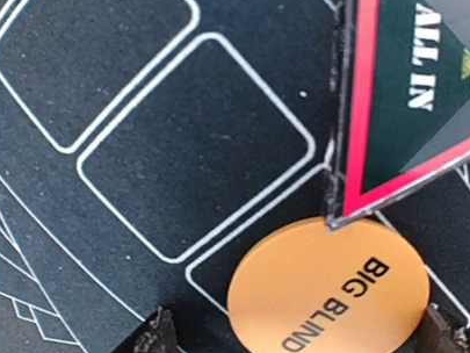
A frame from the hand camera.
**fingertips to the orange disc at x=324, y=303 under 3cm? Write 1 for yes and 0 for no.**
1

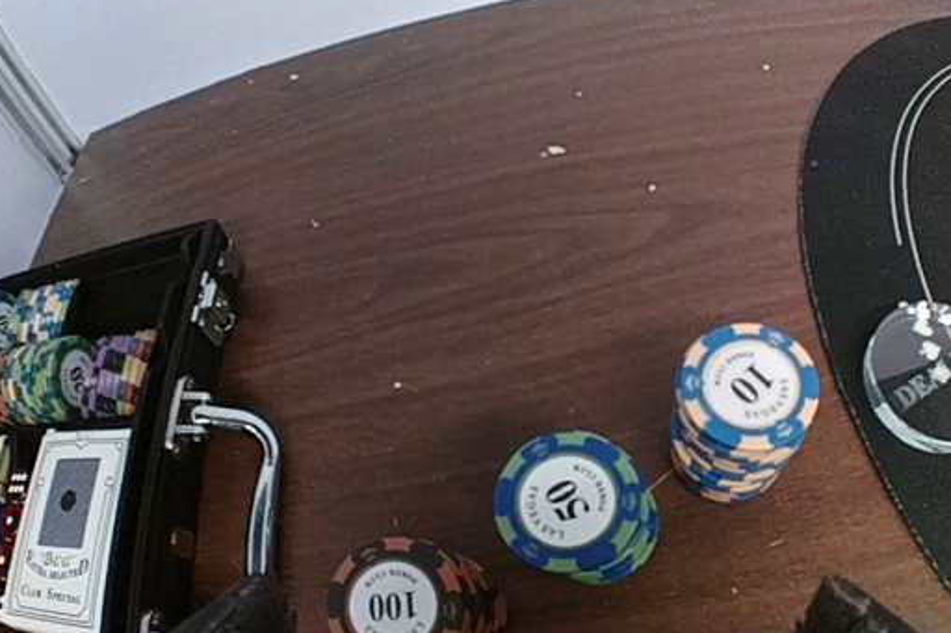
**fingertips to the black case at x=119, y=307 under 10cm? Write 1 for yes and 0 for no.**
0

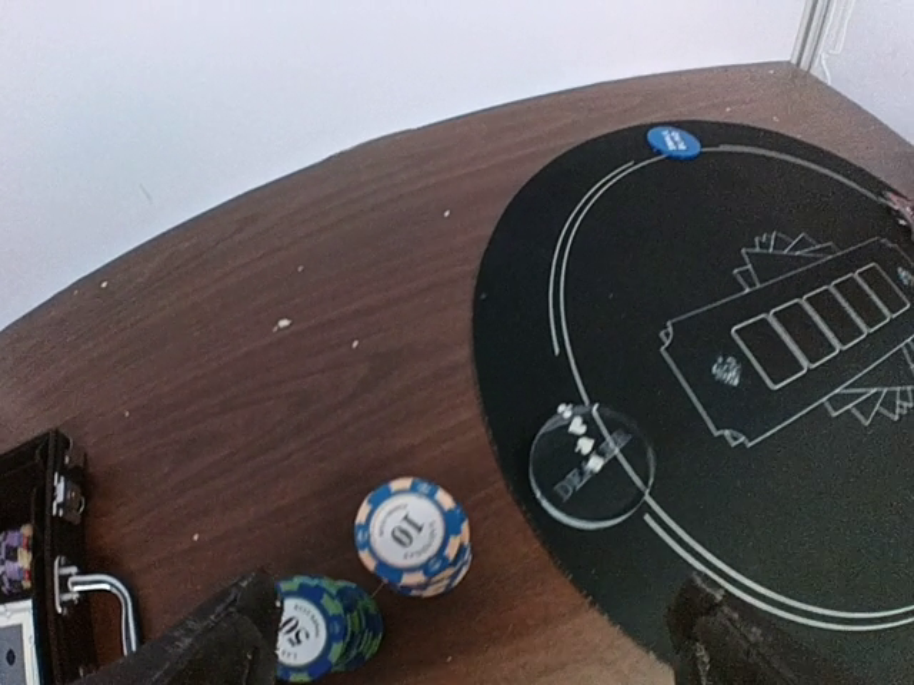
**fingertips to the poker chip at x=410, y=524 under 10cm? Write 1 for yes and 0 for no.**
1

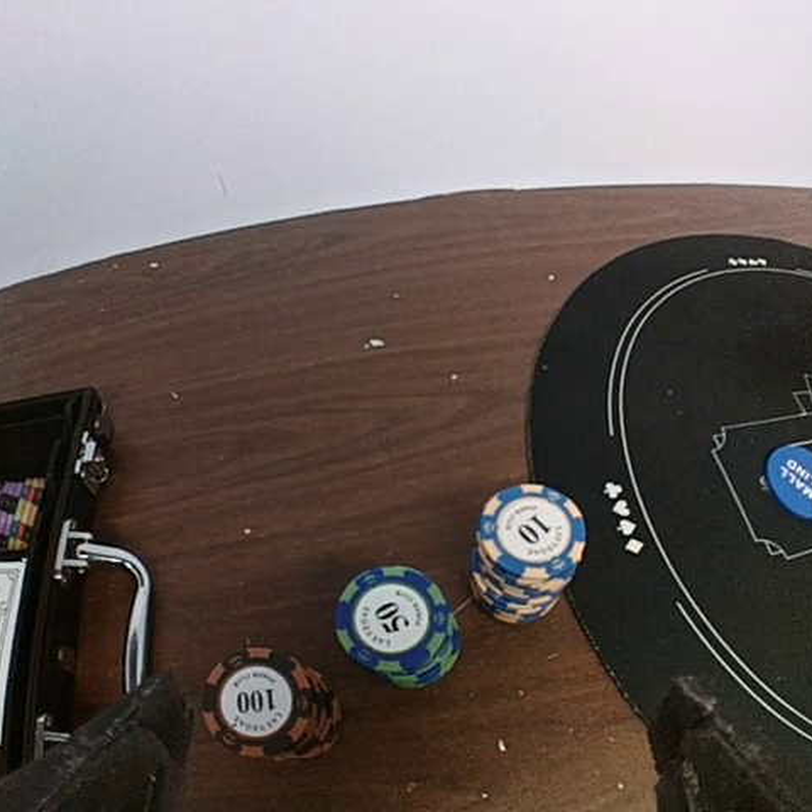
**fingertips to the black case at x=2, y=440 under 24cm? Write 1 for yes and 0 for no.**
0

